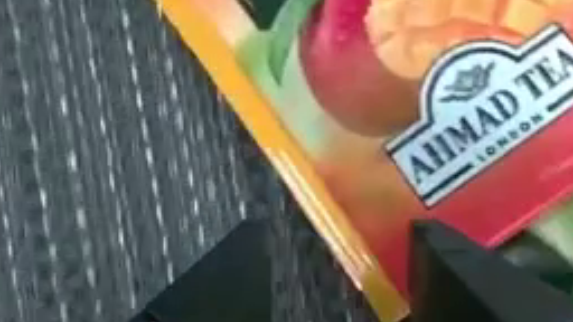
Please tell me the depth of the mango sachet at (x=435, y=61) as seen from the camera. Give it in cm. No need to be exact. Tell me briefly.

The estimated depth of the mango sachet at (x=435, y=61) from the camera is 11 centimetres.

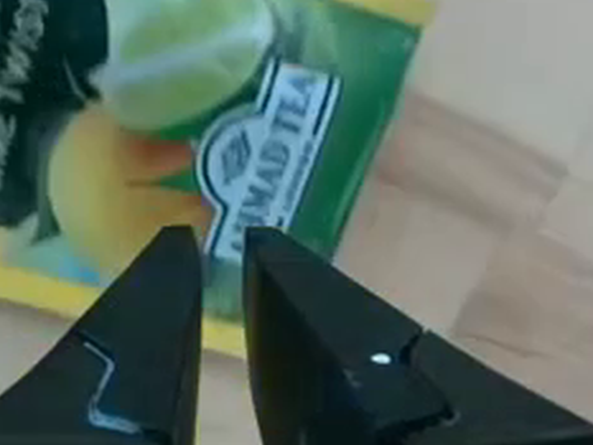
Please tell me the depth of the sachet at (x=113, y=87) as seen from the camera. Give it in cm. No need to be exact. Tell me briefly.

The estimated depth of the sachet at (x=113, y=87) from the camera is 12 centimetres.

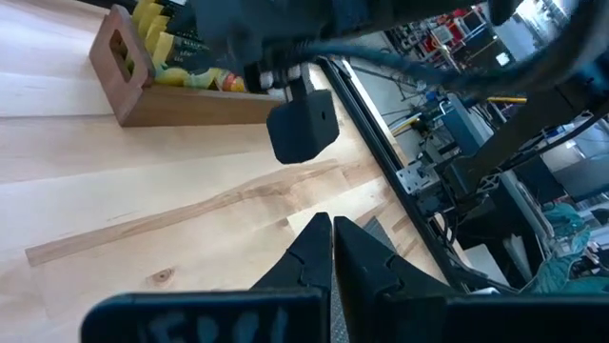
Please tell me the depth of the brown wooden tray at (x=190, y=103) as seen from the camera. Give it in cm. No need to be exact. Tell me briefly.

The estimated depth of the brown wooden tray at (x=190, y=103) from the camera is 29 centimetres.

